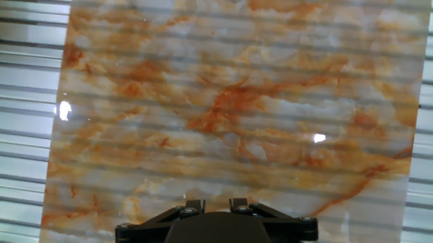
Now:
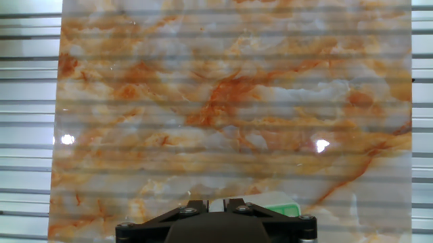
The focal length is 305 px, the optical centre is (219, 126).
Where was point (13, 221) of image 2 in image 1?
[6, 207]
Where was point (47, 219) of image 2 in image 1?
[41, 208]
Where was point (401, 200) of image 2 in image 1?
[392, 222]
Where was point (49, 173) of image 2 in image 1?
[45, 163]
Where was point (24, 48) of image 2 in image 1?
[29, 34]
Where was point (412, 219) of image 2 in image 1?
[401, 240]
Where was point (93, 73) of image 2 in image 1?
[97, 66]
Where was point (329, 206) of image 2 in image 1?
[322, 222]
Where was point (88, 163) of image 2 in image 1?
[86, 157]
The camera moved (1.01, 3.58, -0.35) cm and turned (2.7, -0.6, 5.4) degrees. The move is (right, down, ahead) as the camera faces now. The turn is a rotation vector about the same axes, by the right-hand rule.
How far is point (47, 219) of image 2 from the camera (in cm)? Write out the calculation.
Same point in image 1: (41, 208)
Lens distortion: small
Corrected for the turn = (41, 208) rotated by (-2.7, 0.6, -5.4) degrees = (52, 240)
Disparity in y = 240 - 219 = 21 px
Pixels from centre = 240 - 126 = 114 px
Depth = (focal length * move down - pixels from centre * move ahead) / disparity = (305 * 3.58 - 114 * (-0.35)) / 21 = (1091.9 - (-39.9)) / 21 = 1131.8 / 21 = 53.9 cm
